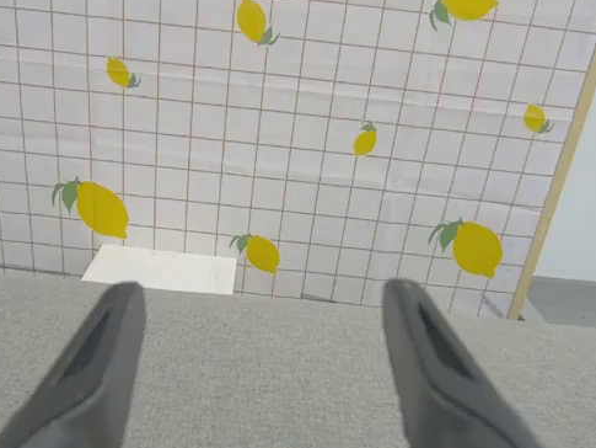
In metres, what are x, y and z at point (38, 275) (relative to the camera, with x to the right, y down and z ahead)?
(-0.428, 0.082, 0.948)

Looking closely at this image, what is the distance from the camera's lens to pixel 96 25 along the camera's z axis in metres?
0.801

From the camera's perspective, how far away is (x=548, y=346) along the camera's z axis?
432 millimetres

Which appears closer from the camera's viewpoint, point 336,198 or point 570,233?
point 336,198

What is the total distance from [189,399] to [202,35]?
61.9 cm

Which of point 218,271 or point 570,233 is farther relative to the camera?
point 570,233

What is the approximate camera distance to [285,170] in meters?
0.901

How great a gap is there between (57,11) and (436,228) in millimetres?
632

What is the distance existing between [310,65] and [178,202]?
279 mm

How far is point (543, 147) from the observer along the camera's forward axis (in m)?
0.909

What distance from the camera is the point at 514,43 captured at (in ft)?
2.790

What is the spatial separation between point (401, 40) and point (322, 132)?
161mm

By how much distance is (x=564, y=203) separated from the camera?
45.03 inches

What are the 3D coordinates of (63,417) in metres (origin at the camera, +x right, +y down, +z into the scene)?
(-0.030, 0.025, 0.074)

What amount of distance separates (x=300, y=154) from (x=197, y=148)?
0.152 metres

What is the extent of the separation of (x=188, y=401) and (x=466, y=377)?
0.818 feet

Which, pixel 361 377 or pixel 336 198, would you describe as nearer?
pixel 361 377

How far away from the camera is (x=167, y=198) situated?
908 millimetres

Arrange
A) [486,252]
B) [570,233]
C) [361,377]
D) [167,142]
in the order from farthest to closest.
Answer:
[570,233], [486,252], [167,142], [361,377]

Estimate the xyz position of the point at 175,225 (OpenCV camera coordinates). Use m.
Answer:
(-0.193, 0.001, 0.928)

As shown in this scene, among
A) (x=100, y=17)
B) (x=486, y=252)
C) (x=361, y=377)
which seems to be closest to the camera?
(x=361, y=377)

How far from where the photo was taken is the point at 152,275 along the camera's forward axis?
871mm

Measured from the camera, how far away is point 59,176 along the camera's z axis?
0.883m
